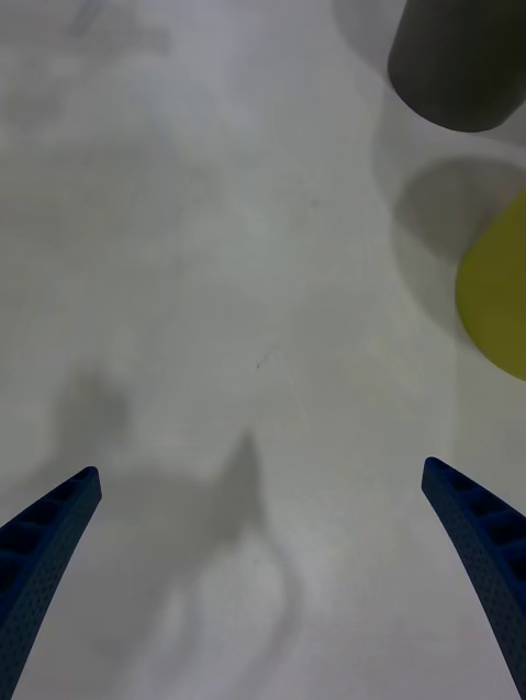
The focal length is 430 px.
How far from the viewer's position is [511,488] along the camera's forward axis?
34.5 cm

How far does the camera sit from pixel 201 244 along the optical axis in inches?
14.49

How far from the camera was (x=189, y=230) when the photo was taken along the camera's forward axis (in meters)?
0.37

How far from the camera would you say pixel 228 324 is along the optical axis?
34.9cm

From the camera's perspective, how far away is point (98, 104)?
39.1cm

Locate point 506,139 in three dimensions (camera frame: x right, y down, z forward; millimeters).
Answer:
(266, -229, 469)

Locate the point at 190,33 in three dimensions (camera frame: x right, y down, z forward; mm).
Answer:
(-75, -329, 444)

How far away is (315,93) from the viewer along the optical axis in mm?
450

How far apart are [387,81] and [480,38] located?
0.11 meters

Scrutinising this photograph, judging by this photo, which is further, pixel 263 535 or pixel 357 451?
pixel 357 451

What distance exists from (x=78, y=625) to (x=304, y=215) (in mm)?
359

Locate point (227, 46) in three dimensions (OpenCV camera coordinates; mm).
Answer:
(-37, -318, 449)

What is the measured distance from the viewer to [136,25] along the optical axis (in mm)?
432

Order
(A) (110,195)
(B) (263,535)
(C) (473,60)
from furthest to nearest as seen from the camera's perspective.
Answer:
1. (C) (473,60)
2. (A) (110,195)
3. (B) (263,535)

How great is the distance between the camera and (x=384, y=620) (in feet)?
0.98

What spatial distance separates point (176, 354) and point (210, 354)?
0.086ft

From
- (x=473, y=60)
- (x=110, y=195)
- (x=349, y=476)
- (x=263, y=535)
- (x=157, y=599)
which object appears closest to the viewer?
(x=157, y=599)

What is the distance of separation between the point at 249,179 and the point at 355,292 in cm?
14.4

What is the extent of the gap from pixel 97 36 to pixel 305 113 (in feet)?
0.71

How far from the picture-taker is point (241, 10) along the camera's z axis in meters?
0.47

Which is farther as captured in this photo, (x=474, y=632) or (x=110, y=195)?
(x=110, y=195)

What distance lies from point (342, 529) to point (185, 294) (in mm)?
217

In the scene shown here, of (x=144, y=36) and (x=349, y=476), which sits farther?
(x=144, y=36)
